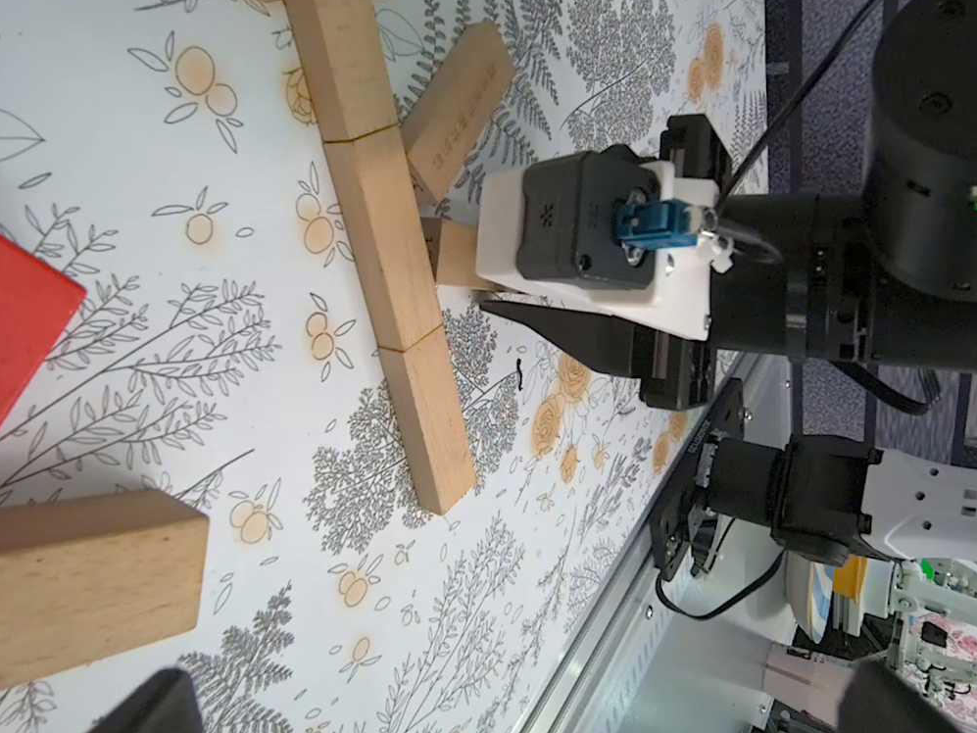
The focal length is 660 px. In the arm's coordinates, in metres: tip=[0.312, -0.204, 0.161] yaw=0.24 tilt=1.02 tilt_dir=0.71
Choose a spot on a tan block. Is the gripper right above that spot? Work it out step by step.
Tan block: at (32, 589)
Going straight down, the gripper lands at: (124, 525)
Gap right in the image: about -0.020 m
Gap up in the image: about -0.007 m
Image right, in the arm's axes = (cos(yaw), sin(yaw)) = (cos(0.24), sin(0.24)) = (0.971, 0.238)
Image up, in the arm's axes = (-sin(yaw), cos(yaw)) = (-0.238, 0.971)
Move = gap right * image right + gap up * image up = -0.020 * (0.971, 0.238) + (-0.007) * (-0.238, 0.971) = (-0.018, -0.012) m
Goal = tip + move = (0.312, -0.204) + (-0.018, -0.012) = (0.294, -0.216) m
Distance to move = sqrt((-0.018)^2 + (-0.012)^2) = 0.022 m
Lined up (within 0.02 m)? 0.022 >= 0.02, so no
